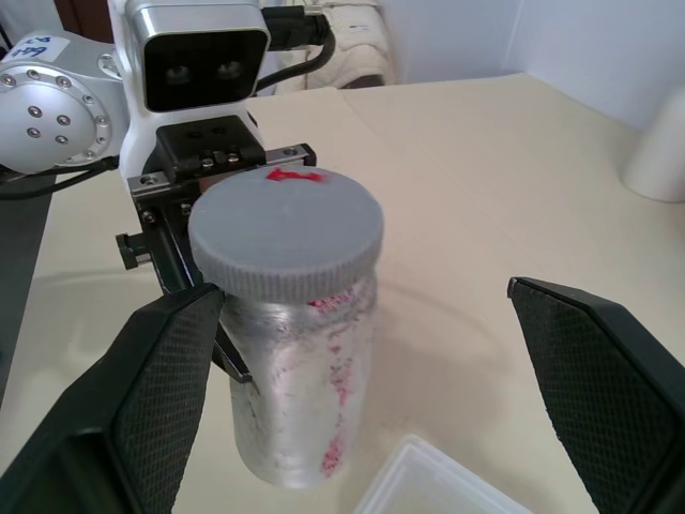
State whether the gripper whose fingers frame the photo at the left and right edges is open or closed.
It is open.
the depth at the ribbed lid at (286,233) in m? Round it. Just the number.
0.11
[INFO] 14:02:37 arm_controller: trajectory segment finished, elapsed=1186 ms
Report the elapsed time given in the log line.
1186 ms
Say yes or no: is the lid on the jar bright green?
No, the lid is grey.
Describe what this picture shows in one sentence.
A white robot arm with a black gripper holds a silvery jar with a grey lid over a cream tabletop, seen between the two black fingers of another gripper.
